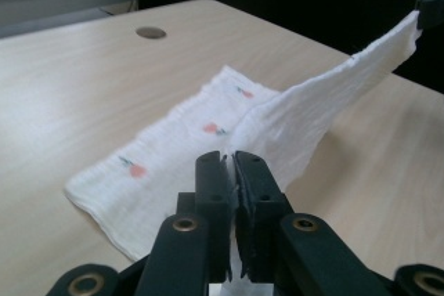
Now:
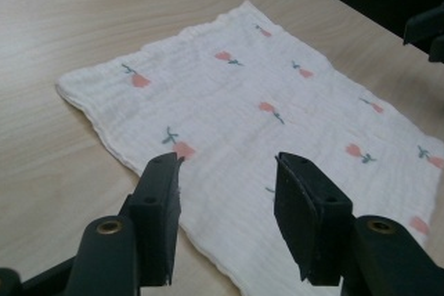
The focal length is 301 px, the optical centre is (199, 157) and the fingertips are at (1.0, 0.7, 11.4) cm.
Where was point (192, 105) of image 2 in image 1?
[186, 186]
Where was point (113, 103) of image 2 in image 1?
[116, 199]
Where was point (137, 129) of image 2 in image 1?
[139, 221]
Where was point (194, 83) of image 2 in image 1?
[186, 163]
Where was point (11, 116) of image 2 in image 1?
[28, 229]
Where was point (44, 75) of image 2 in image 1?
[53, 182]
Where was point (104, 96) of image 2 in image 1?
[107, 194]
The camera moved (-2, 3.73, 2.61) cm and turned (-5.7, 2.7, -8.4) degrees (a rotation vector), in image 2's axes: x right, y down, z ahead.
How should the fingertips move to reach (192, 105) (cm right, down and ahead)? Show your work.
Same point in image 1: (186, 186)
Lens distortion: small
With the camera's turn undone = (186, 186) rotated by (5.7, -2.7, 8.4) degrees = (170, 153)
Disparity in y = 153 - 105 = 48 px
Pixels from centre = 153 - 157 = -4 px
Depth = (focal length · move down - pixels from centre · move ahead) / disparity = (301 · 3.73 - (-4) · 2.61) / 48 = (1122.73 - (-10.44)) / 48 = 1133.17 / 48 = 23.6 cm
Right of the camera = (x - centre x) · depth / focal length = (192 - 199) · 23.6 / 301 = -0.5 cm
Down from the camera = (y - centre y) · depth / focal length = (105 - 157) · 23.6 / 301 = -4.1 cm
From the fingertips = (right, down, depth) - fingertips = (-0.5, -4.1, 23.6) - (1.0, 0.7, 11.4) = (-1.5, -4.8, 12.2) cm
If I closed now, would that point be between the fingertips? no
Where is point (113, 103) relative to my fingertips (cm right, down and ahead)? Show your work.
Same point in image 1: (116, 199)
Lens distortion: small
With the camera's turn undone = (116, 199) rotated by (5.7, -2.7, 8.4) degrees = (98, 156)
Disparity in y = 156 - 103 = 53 px
Pixels from centre = 156 - 157 = -1 px
Depth = (focal length · move down - pixels from centre · move ahead) / disparity = (301 · 3.73 - (-1) · 2.61) / 53 = (1122.73 - (-2.61)) / 53 = 1125.34 / 53 = 21.2 cm
Right of the camera = (x - centre x) · depth / focal length = (113 - 199) · 21.2 / 301 = -6.1 cm
Down from the camera = (y - centre y) · depth / focal length = (103 - 157) · 21.2 / 301 = -3.8 cm
From the fingertips = (right, down, depth) - fingertips = (-6.1, -3.8, 21.2) - (1.0, 0.7, 11.4) = (-7.1, -4.5, 9.8) cm
If I closed now, would that point be between the fingertips? no
